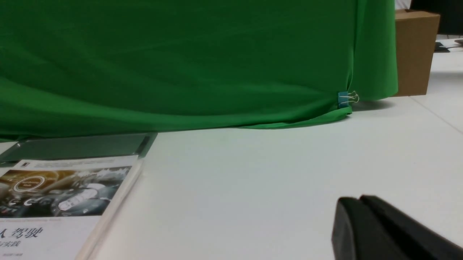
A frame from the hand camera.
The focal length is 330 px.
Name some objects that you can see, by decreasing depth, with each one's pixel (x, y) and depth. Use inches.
- green cloth: [68, 68], 25.0 in
- cardboard box: [416, 31], 24.6 in
- blue binder clip: [344, 98], 24.1 in
- book: [62, 209], 15.9 in

